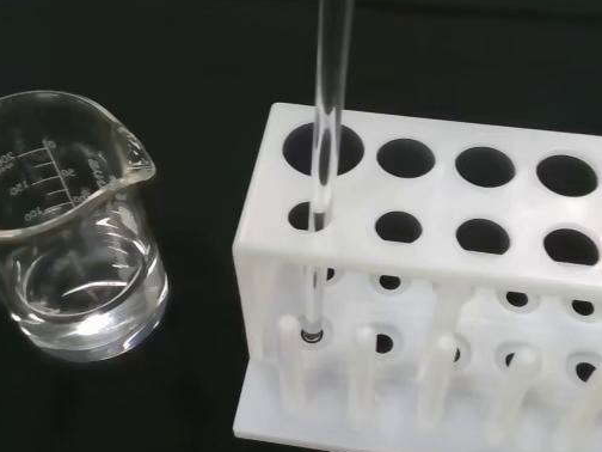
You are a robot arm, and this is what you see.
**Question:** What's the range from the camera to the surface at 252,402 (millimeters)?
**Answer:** 296

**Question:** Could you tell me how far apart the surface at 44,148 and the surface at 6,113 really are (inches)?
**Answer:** 0.9

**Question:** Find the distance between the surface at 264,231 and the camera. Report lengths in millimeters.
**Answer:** 245

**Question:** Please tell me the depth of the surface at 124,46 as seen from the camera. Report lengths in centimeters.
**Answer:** 44.1

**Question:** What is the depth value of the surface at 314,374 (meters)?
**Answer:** 0.302

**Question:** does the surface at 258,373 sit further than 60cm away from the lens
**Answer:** no

